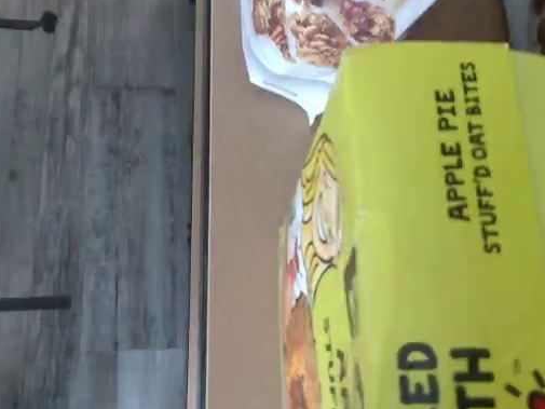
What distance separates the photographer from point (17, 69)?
3.476 feet

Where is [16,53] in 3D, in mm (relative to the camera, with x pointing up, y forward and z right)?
(246, 1068, -416)

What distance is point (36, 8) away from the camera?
1.10 meters

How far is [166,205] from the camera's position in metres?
1.03

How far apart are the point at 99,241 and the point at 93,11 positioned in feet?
1.32

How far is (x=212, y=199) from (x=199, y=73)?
0.78m

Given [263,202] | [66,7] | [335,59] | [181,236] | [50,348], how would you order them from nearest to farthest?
[335,59] → [263,202] → [50,348] → [181,236] → [66,7]

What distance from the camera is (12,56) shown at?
106.5 centimetres

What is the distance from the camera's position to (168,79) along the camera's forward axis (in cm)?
109.2

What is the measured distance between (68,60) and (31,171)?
19.8 centimetres

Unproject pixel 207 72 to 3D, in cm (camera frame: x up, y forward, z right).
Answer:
(6.3, 31.0, -3.1)

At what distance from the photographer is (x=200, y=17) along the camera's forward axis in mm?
1061

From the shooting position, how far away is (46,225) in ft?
3.25

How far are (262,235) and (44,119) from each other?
853mm

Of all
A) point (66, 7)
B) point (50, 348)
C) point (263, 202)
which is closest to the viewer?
point (263, 202)

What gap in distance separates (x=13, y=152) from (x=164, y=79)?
266mm

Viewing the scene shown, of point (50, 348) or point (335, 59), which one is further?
point (50, 348)

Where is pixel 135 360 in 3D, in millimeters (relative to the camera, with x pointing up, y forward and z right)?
(-227, 952, -199)

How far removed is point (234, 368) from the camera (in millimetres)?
262

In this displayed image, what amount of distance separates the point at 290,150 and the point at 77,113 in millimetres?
831

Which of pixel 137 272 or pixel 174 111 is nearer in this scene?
pixel 137 272

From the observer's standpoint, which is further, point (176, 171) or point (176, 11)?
point (176, 11)

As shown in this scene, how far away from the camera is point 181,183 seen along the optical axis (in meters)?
1.04
